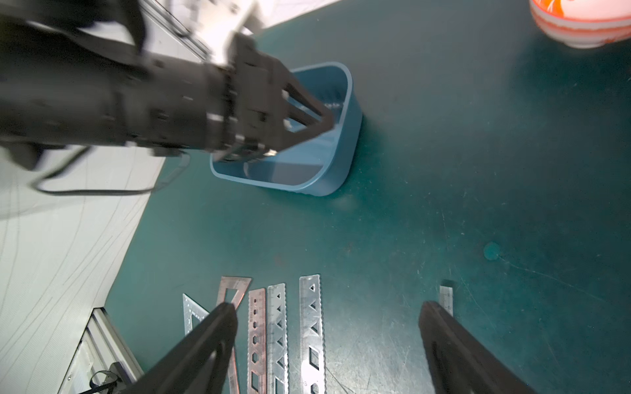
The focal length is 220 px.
Q: Lateral shift needed to align the end effector with the strip near (x=277, y=304)? Roughly is fine.
A: 0.06 m left
